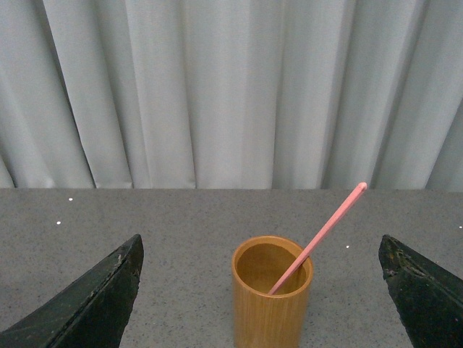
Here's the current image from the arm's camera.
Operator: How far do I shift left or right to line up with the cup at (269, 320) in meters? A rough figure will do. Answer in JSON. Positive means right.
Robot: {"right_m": 0.03}
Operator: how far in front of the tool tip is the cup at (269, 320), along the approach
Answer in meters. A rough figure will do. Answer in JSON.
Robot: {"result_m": 0.09}
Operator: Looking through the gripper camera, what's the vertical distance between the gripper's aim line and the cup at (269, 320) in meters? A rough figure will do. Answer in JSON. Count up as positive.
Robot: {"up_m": -0.18}
